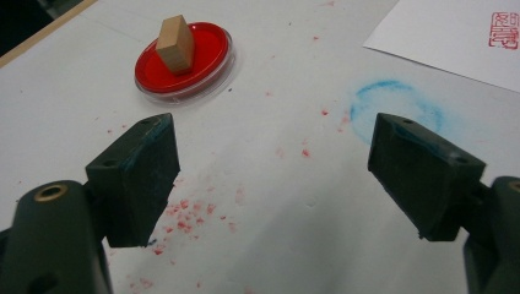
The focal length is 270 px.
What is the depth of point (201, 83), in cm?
18.0
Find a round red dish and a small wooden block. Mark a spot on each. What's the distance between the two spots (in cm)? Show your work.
Round red dish: pixel (157, 81), depth ≈ 19.1 cm
Small wooden block: pixel (175, 44), depth ≈ 16.6 cm
Gap across the image ≈ 2.7 cm
Depth gap = 19.1 − 16.6 = 2.5 cm
Straight-line distance = √(gap across the image² + depth gap²) = √(2.7² + 2.5²) = 3.7 cm
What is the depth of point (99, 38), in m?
0.28
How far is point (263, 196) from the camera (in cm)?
13.6
